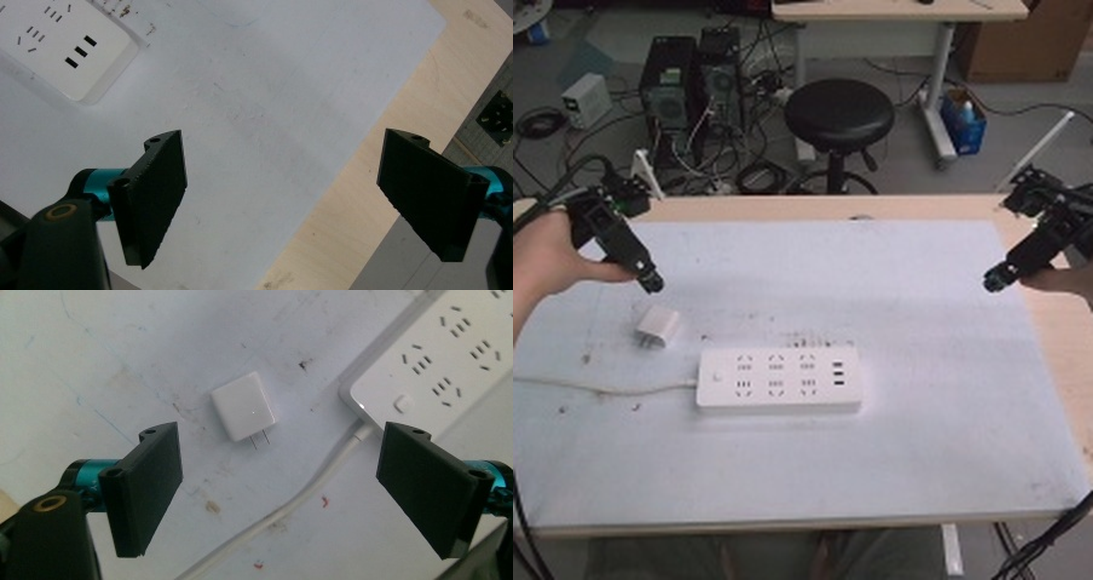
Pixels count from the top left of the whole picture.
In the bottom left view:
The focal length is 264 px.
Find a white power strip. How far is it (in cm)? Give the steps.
Location: (444, 363)
Edges: (399, 317), (480, 398)
Span in pixels = sqrt((480 - 399)^2 + (398 - 317)^2) = 115 px
Actual span ≈ 9.9 cm
Distance from the camera = focal length * actual span / span in pixels = 264 * 9.9 / 115 = 22.7 cm
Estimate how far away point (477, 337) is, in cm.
21.6
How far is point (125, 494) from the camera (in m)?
0.069
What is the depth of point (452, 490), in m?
0.072
